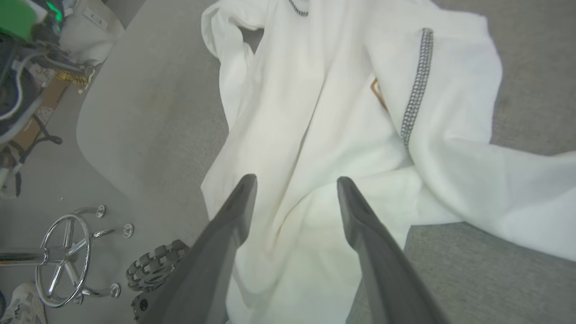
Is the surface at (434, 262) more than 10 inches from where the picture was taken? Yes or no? no
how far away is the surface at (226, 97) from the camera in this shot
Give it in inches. 9.2 inches
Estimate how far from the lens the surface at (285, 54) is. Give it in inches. 8.4 inches
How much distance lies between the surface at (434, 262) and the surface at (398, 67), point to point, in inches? 5.5 inches
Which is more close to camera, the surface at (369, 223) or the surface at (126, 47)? the surface at (369, 223)
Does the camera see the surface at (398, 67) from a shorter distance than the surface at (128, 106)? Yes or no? yes
